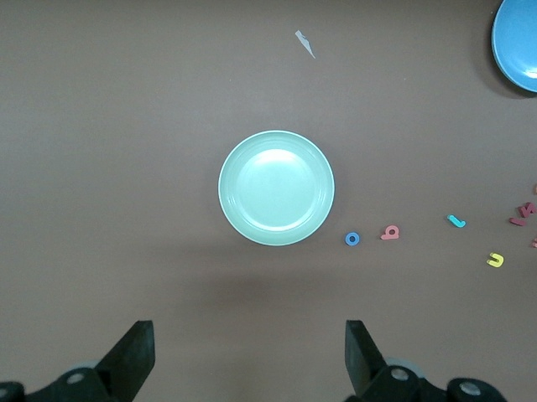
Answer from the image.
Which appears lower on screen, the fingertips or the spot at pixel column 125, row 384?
the spot at pixel column 125, row 384
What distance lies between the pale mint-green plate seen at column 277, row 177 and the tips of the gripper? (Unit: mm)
422 mm
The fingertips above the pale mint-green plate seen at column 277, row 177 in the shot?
no
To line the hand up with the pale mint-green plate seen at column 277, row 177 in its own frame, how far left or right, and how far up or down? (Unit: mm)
20 mm to the right, 73 mm up
